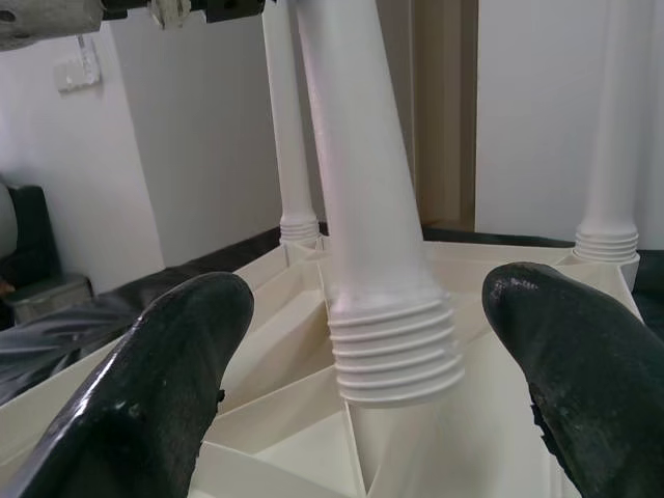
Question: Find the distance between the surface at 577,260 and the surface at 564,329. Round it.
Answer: I'd say 16 in.

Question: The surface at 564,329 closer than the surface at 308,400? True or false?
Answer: true

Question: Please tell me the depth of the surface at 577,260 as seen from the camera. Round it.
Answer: About 16 in.

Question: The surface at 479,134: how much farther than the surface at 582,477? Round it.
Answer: by 21 in

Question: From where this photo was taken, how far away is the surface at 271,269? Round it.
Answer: I'd estimate 19 in.

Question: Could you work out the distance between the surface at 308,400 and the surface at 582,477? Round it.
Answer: Roughly 9 in in a straight line.

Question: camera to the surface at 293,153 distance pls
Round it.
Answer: 21 in from the camera.

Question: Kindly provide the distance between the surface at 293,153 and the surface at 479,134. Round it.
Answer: About 11 in.

